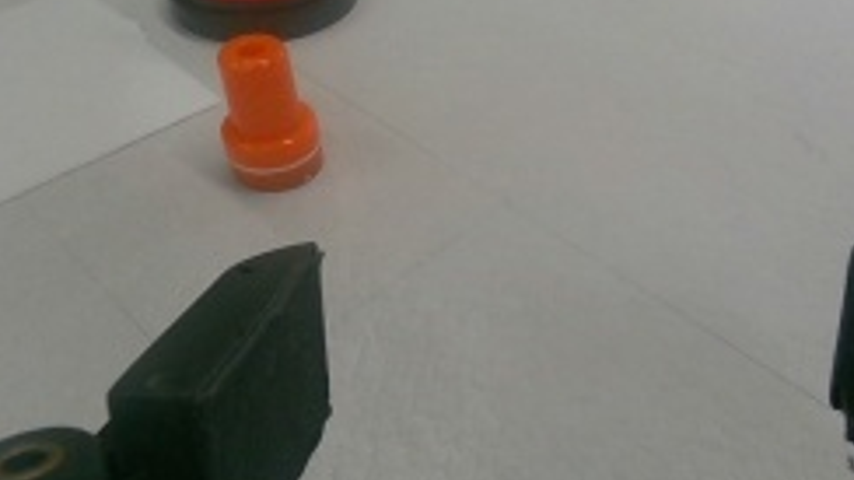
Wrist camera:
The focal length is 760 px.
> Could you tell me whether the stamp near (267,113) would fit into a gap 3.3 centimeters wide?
Yes.
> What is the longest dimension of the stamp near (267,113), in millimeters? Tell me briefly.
At its longest, the stamp near (267,113) measures roughly 41 millimeters.
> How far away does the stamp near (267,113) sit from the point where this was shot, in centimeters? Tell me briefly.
The distance between the lens and the stamp near (267,113) is 19.8 centimeters.
